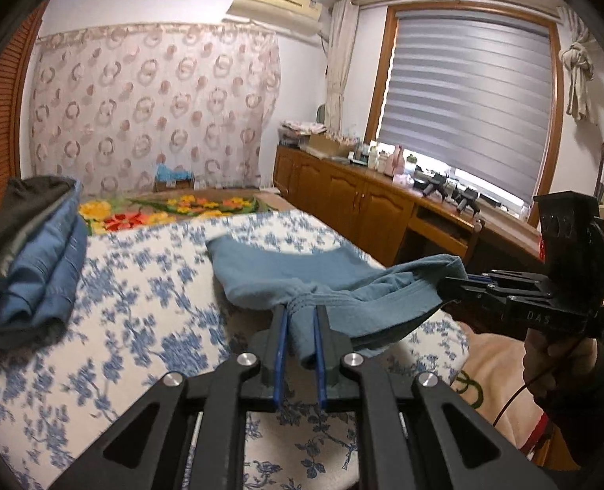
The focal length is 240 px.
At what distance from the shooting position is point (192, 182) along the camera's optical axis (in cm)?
174.9

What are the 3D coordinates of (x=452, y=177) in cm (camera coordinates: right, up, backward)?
(107.0, 48.9, -143.7)

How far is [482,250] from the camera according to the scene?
670 millimetres

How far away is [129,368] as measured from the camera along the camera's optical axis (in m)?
0.166

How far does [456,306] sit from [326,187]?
1.297 metres

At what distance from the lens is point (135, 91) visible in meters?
1.265

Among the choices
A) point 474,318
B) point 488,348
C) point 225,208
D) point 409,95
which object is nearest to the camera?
point 488,348

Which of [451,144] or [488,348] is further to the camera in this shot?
[451,144]

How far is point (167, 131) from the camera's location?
5.289ft

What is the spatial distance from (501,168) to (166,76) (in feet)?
8.254

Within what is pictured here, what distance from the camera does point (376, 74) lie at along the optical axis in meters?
1.653

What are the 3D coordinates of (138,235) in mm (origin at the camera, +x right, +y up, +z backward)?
(-294, 19, -365)

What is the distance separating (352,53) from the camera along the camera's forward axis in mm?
1741

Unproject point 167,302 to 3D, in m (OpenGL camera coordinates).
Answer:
(-0.165, -0.069, -0.257)

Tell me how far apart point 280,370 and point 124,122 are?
2141 millimetres

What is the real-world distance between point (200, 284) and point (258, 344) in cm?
24.1

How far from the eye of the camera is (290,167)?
2.158m

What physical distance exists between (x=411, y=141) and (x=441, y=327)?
1754 millimetres

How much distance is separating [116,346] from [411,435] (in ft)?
0.873

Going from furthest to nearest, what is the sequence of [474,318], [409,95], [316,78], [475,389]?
[316,78] > [409,95] > [474,318] > [475,389]

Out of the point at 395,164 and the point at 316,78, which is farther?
the point at 316,78

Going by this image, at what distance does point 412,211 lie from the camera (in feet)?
4.172
